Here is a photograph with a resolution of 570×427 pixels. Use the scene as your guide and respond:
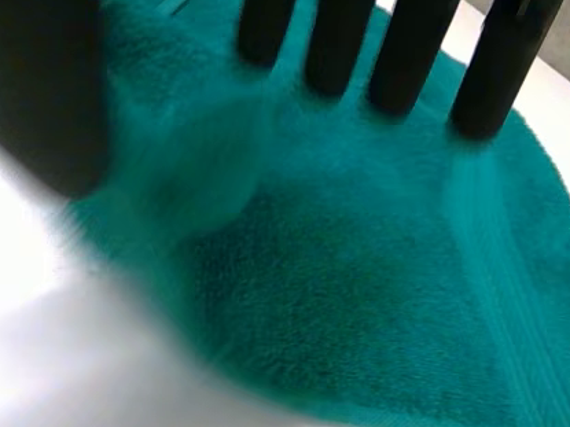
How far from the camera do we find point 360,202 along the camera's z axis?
0.809 feet

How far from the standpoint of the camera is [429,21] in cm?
13.1

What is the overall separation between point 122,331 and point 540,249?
215 mm

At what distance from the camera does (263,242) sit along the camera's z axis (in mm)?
208

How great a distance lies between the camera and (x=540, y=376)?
0.208 metres

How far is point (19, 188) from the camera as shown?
7.20 inches

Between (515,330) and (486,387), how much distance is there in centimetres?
3.6

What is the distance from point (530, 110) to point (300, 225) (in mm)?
334

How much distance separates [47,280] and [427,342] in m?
0.132

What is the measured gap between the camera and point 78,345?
15.7cm

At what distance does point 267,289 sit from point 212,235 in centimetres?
3.2

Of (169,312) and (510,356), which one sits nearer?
(169,312)

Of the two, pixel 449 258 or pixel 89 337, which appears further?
pixel 449 258

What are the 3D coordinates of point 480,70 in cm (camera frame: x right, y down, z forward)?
(4.6, -3.4, 12.6)

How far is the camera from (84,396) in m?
0.149

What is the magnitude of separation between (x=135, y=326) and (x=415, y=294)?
0.108 metres

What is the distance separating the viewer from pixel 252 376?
17.2 cm

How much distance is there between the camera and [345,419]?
0.568ft

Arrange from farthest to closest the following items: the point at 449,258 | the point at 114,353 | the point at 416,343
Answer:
the point at 449,258, the point at 416,343, the point at 114,353

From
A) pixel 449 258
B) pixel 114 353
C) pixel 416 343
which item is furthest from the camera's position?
pixel 449 258

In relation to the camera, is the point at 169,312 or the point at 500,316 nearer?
the point at 169,312

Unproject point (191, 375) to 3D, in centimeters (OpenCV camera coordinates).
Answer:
(-2.8, 4.8, 16.4)

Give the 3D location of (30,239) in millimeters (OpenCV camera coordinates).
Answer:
(-82, 8, 173)
